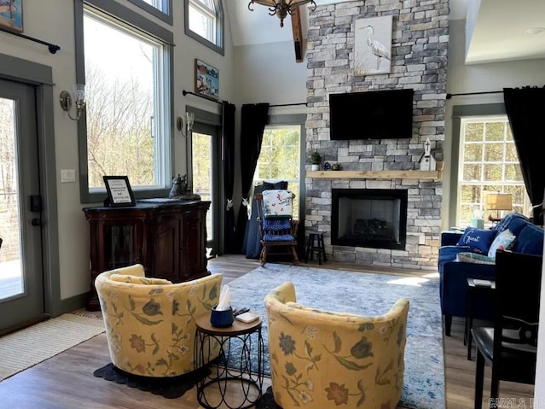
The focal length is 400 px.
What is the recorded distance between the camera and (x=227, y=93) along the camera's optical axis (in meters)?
6.55

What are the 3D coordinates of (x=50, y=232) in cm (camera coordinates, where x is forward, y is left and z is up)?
(354, 198, -25)

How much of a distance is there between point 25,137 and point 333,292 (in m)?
3.37

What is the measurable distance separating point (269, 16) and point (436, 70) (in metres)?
2.74

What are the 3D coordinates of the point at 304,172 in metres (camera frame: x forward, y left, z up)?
(6.39, -0.52, 0.51)

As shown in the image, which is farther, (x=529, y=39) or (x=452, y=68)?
(x=452, y=68)

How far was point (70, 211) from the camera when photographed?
3740 millimetres

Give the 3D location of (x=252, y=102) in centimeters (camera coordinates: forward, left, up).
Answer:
(667, 35, 171)

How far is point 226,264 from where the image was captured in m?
5.88

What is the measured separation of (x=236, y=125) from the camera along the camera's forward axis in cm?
672

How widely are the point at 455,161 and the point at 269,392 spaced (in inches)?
179

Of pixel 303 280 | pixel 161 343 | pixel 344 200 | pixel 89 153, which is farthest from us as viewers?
pixel 344 200

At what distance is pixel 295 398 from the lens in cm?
204

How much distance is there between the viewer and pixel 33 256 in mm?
3509

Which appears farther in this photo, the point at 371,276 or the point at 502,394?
the point at 371,276

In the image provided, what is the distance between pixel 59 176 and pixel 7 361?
5.24 feet

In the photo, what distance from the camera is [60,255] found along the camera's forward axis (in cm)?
366

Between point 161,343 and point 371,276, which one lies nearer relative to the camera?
point 161,343

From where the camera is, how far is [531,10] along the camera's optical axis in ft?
11.5

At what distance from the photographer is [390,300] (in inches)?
166

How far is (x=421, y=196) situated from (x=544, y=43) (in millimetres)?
2275

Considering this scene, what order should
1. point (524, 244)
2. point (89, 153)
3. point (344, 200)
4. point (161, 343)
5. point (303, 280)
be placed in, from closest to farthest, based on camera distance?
point (161, 343) < point (524, 244) < point (89, 153) < point (303, 280) < point (344, 200)

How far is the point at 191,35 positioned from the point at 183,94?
0.87 metres
